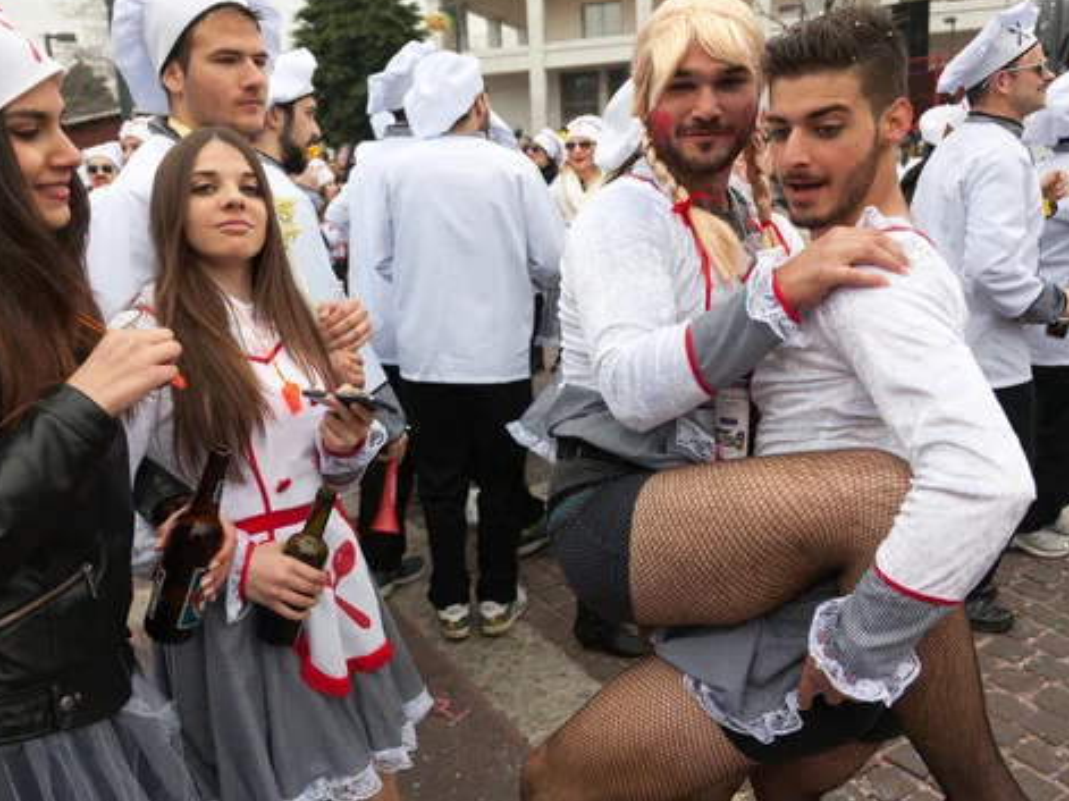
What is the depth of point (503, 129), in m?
5.777
